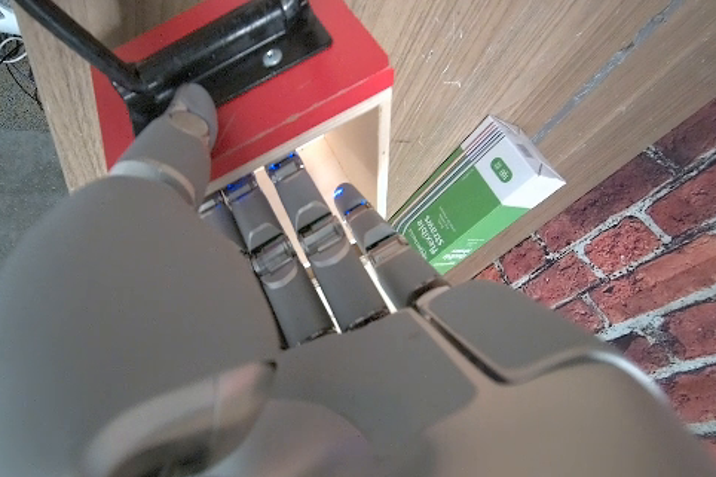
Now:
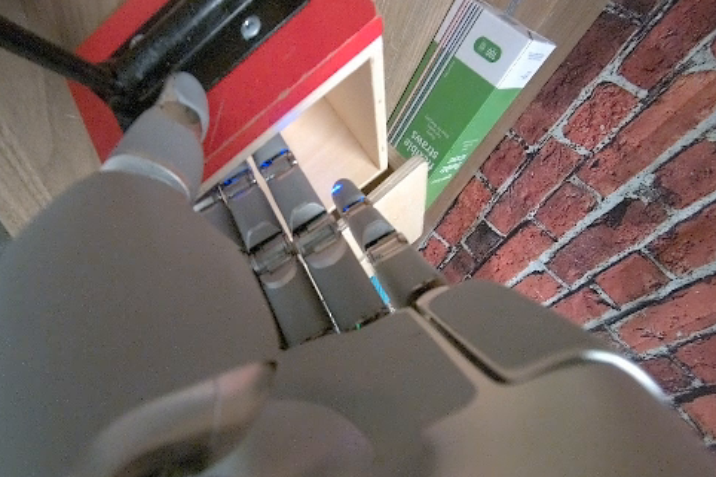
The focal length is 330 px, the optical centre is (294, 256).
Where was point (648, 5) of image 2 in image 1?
[686, 160]
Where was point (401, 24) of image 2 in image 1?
[431, 128]
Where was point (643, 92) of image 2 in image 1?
[667, 238]
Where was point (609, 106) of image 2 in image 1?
[633, 240]
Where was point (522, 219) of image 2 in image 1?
hidden
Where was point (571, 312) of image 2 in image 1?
hidden
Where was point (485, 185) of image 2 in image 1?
[501, 275]
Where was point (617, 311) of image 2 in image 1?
hidden
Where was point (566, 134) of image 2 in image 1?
[587, 253]
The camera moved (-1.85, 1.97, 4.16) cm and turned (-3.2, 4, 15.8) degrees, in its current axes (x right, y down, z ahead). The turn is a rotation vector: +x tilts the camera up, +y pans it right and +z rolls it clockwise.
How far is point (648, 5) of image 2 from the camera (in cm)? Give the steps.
Match in image 1: (686, 160)
Lens distortion: small, but non-square pixels can throw off triangulation
Depth ≈ 44.0 cm
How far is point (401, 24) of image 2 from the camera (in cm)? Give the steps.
Match in image 1: (431, 128)
Lens distortion: small, but non-square pixels can throw off triangulation
Depth ≈ 27.3 cm
